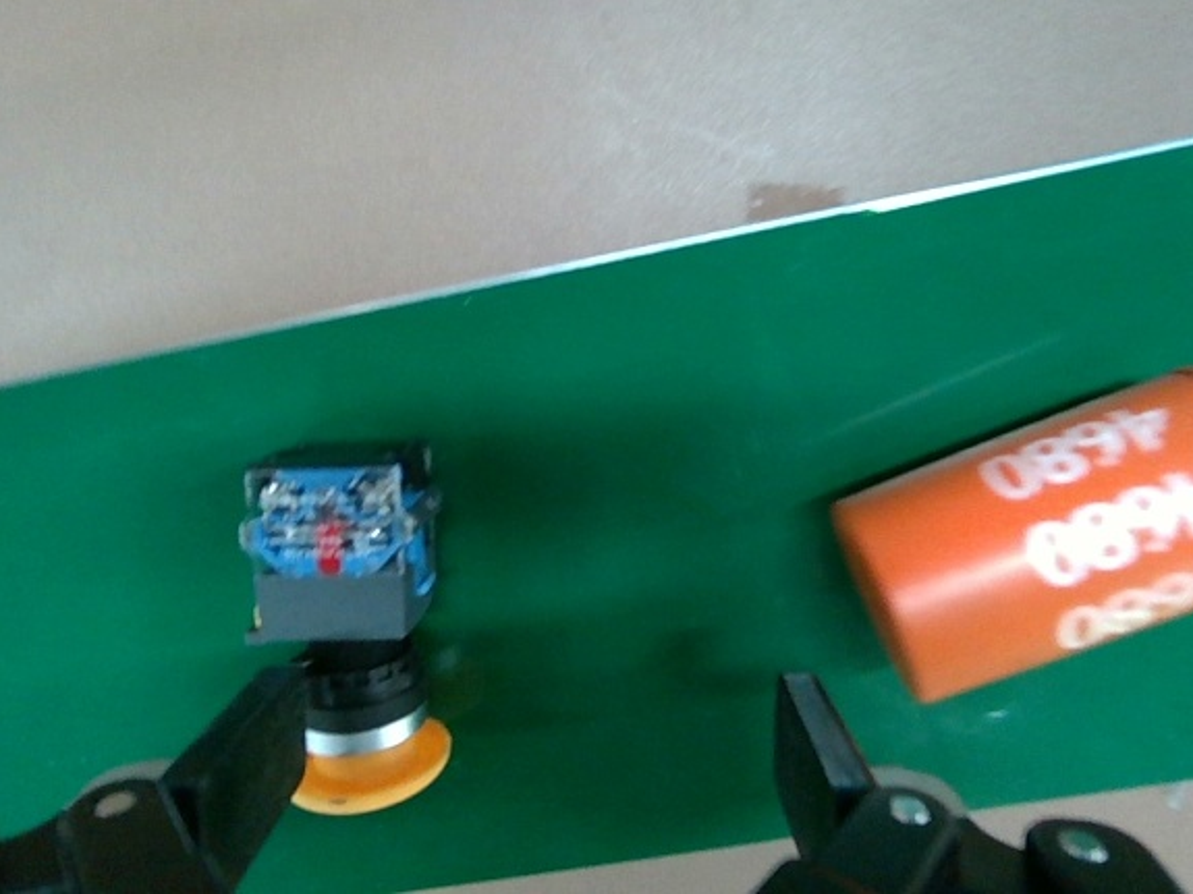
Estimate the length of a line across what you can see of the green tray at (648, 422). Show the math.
True span ≈ 14.6 cm
Edges: (566, 273), (650, 854)
Apparent span = √((650 - 566)² + (854 - 273)²) = 587 px
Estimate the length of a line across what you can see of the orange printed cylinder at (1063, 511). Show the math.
True span ≈ 4.6 cm
Edges: (1033, 426), (1109, 639)
Apparent span = √((1109 - 1033)² + (639 - 426)²) = 226 px
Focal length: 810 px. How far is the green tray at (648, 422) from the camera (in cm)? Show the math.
Depth = focal length · true span / apparent span = 810 · 14.6 / 587 = 20.1 cm
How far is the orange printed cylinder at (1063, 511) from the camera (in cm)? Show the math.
Depth = focal length · true span / apparent span = 810 · 4.6 / 226 = 16.5 cm
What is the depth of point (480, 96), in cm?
24.6
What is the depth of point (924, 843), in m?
0.098
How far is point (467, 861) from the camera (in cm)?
20.5
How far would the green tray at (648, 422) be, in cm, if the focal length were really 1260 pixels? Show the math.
Depth = focal length · true span / apparent span = 1260 · 14.6 / 587 = 31.3 cm
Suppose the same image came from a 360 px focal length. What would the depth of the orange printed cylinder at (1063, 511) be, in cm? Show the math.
Depth = focal length · true span / apparent span = 360 · 4.6 / 226 = 7.3 cm
